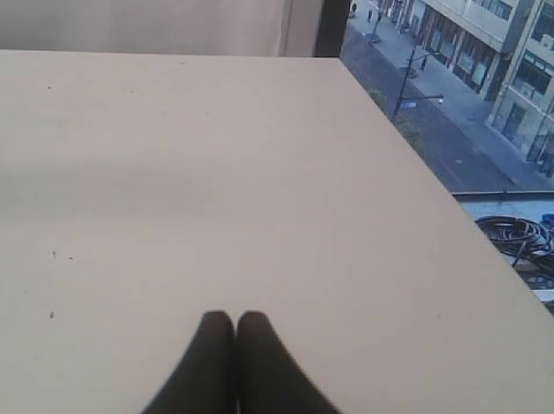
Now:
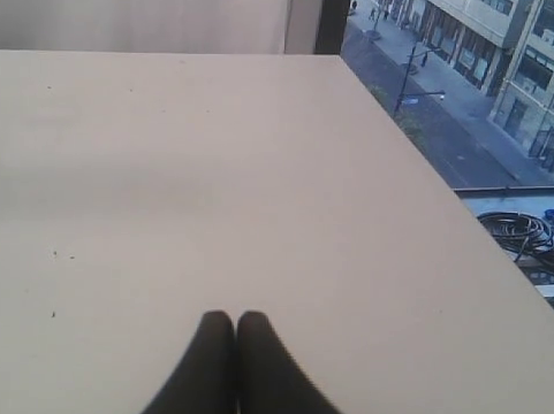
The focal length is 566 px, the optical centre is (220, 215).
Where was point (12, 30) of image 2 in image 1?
[11, 30]
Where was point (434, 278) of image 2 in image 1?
[433, 282]
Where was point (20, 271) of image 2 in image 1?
[18, 272]
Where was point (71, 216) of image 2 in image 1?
[71, 217]
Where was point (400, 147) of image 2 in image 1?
[399, 150]
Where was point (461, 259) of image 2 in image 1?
[459, 262]
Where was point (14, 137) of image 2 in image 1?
[13, 137]
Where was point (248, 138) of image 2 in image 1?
[247, 140]
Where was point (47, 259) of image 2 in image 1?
[46, 259]
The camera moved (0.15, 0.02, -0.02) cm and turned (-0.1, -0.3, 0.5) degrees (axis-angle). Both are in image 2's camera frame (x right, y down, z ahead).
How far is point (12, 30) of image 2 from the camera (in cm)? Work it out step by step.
Match in image 1: (11, 30)
Lens distortion: small
With the camera's turn undone = (11, 30) rotated by (0.1, 0.3, -0.5) degrees = (13, 31)
Disparity in x = 13 - 12 = 1 px, too small to triangulate
Depth by eye ≈ 73.4 cm
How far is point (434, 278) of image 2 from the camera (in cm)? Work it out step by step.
Match in image 1: (433, 282)
Lens distortion: small
With the camera's turn undone = (433, 282) rotated by (0.1, 0.3, -0.5) degrees = (437, 279)
Disparity in x = 437 - 434 = 3 px, too small to triangulate
Depth by eye ≈ 39.7 cm
